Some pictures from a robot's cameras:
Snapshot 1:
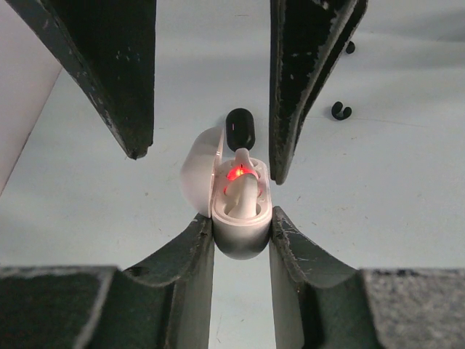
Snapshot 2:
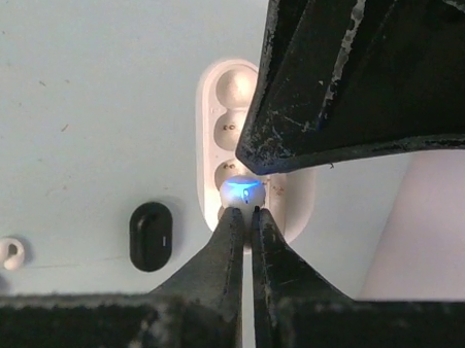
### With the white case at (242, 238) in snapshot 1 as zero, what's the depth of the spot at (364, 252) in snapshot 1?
23.7cm.

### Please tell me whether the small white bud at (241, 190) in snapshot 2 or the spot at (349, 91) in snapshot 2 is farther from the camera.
The small white bud at (241, 190) in snapshot 2.

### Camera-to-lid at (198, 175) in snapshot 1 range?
12.6cm.

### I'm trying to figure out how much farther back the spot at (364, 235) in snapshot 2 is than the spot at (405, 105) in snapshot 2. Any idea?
50.7cm.

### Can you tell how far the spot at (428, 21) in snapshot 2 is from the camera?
9.4cm.

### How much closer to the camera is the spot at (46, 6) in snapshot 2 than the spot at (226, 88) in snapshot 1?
16.7cm.

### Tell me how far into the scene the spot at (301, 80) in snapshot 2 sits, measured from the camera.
12.3cm.

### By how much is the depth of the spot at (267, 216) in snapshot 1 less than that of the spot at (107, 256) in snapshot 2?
28.5cm.

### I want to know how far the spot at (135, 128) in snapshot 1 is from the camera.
13.8cm.

